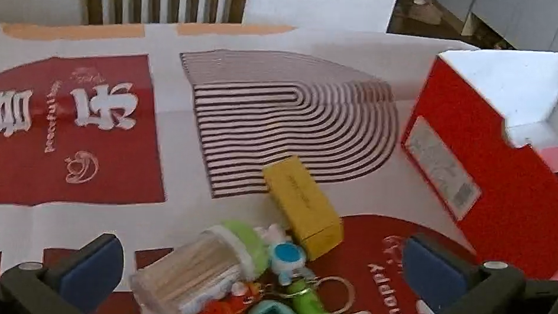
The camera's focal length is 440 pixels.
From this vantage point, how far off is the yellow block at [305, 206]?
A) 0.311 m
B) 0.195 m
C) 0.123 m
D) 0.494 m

A)

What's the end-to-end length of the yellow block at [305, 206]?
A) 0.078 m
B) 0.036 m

A)

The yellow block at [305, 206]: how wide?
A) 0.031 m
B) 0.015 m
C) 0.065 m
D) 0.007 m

A)

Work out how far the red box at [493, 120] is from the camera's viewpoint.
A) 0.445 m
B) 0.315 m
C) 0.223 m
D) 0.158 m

B)

